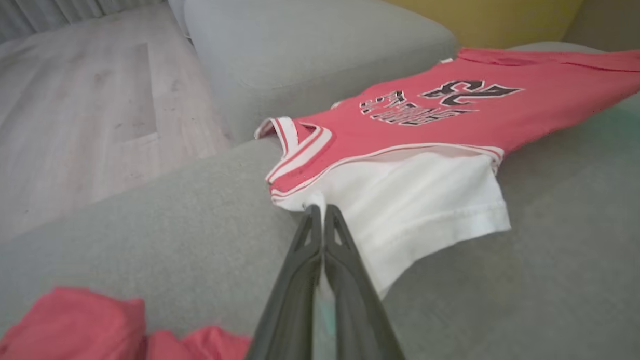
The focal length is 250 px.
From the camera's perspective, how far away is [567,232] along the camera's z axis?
0.183 m

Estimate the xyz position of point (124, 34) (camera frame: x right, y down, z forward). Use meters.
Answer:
(-1.470, -1.102, 1.898)

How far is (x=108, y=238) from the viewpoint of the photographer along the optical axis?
212 millimetres

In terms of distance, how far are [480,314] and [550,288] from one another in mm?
55

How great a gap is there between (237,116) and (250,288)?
1.463 feet

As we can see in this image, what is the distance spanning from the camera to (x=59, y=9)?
87.89 inches

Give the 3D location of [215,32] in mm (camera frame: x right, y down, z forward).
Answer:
(-283, -398, 695)

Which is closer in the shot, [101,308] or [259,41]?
[101,308]

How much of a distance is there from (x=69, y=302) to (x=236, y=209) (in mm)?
122

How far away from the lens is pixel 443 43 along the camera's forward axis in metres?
0.601

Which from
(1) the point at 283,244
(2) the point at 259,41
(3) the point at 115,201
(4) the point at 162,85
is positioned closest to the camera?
(1) the point at 283,244

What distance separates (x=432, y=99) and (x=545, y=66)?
0.533 ft

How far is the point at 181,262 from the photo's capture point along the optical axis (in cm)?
19.1

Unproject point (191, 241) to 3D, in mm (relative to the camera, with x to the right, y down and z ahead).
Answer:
(-104, 50, 203)

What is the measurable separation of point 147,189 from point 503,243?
1.048 feet

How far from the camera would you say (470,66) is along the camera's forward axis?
13.30 inches

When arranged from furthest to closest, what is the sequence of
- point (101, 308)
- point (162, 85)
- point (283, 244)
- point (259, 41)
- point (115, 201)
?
point (162, 85), point (259, 41), point (115, 201), point (283, 244), point (101, 308)

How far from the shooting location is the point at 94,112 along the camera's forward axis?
3.678 feet

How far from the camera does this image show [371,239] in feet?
0.380

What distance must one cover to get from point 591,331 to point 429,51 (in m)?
0.587

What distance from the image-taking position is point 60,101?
4.013ft

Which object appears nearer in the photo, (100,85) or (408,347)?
(408,347)

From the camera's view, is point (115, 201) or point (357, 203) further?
point (115, 201)
